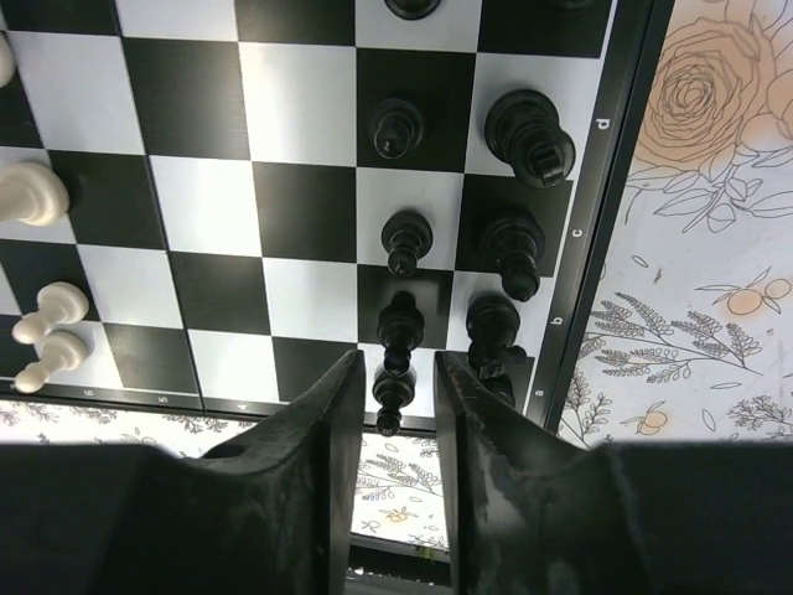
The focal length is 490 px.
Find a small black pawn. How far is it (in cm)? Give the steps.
Pixel: (405, 236)
Endpoints: (382, 243), (431, 243)
Size in pixels = 431 - 382 = 49 px
Real size: about 1.5 cm
Distance = focal length * real size / size in pixels = 490 * 1.5 / 49 = 15.0 cm
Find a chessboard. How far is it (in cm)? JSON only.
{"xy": [200, 124], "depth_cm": 14.0}
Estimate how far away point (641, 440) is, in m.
0.209
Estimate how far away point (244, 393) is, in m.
0.192
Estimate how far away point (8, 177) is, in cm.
14.4
